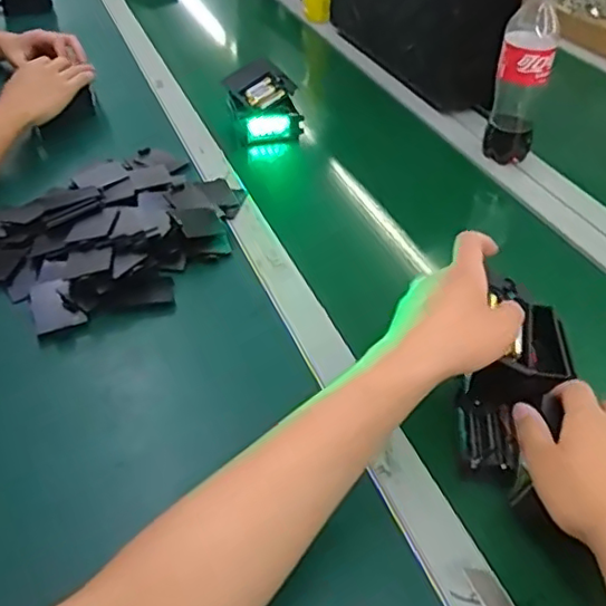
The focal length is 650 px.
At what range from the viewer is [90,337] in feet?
2.056

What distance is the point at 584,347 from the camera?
3.026ft

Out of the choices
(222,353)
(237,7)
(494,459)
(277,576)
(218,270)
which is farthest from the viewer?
(237,7)

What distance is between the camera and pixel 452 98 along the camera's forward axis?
92.7 centimetres

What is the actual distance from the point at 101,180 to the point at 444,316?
0.488 meters

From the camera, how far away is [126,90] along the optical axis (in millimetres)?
1120

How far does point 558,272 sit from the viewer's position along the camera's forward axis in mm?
921

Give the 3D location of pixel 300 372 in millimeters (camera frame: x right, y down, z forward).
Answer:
(-2, 60, 611)

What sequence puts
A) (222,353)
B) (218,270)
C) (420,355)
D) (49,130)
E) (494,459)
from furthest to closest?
(49,130), (218,270), (222,353), (494,459), (420,355)

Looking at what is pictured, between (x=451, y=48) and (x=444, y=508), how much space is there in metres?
0.639

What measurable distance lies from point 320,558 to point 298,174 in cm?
116.9

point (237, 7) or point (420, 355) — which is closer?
point (420, 355)

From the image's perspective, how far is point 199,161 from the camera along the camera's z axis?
828 millimetres

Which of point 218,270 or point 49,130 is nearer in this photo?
point 218,270

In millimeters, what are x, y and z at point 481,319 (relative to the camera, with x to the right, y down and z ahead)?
(132, 10, 490)

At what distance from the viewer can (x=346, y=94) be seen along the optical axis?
4.523ft

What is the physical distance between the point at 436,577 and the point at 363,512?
2.49 inches

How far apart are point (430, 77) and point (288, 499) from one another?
0.718 metres

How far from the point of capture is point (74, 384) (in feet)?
1.927

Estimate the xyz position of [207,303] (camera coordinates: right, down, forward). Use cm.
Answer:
(-9.5, -0.3, 65.3)

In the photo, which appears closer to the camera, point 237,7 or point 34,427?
point 34,427

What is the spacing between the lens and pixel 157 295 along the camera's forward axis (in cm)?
64.8

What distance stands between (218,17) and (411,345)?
1409 mm
